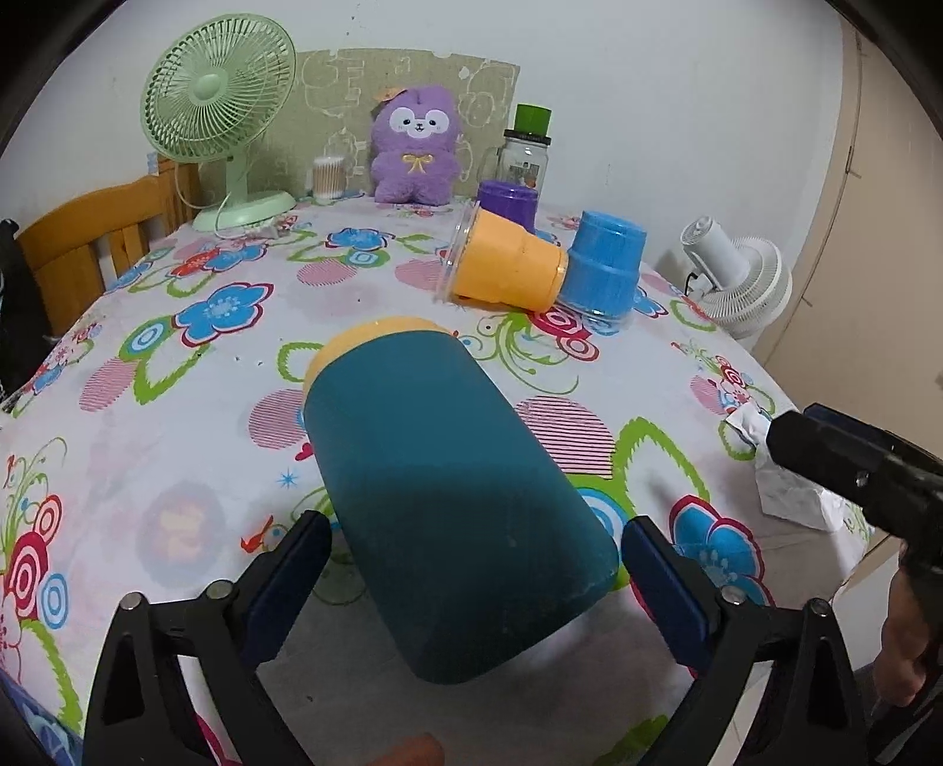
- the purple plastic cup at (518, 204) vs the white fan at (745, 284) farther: white fan
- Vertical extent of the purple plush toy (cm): 17.7
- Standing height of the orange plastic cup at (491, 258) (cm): 6.4
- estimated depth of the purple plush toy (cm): 42.1
